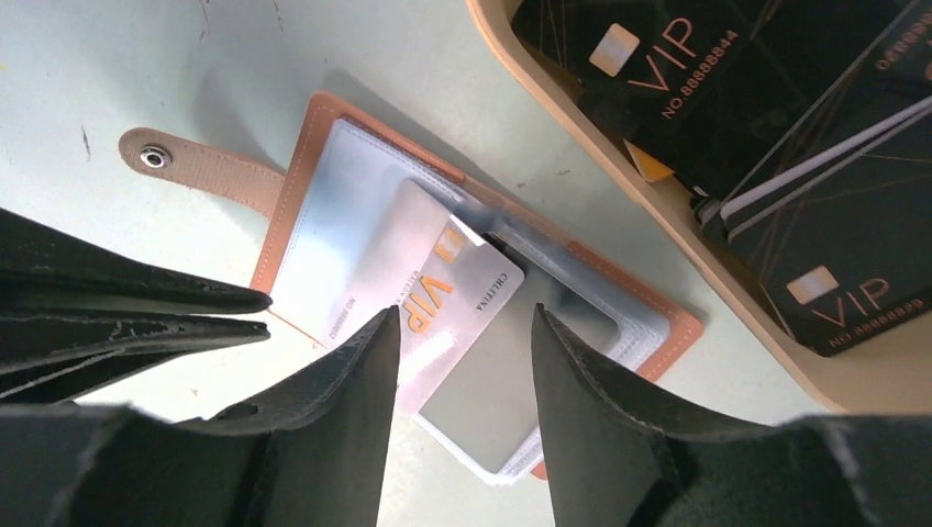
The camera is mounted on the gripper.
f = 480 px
- to reach the card holder at (321, 202) do the jaws go right? Return JSON.
- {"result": false}
- Is the fingertip distance to the grey credit card shorter than 5.2 cm? Return JSON.
- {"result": true}
- Along the approach direction, how far is the card holder at (321, 202) past the fingertips, in cm? Round it. Return JSON.
- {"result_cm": 5}
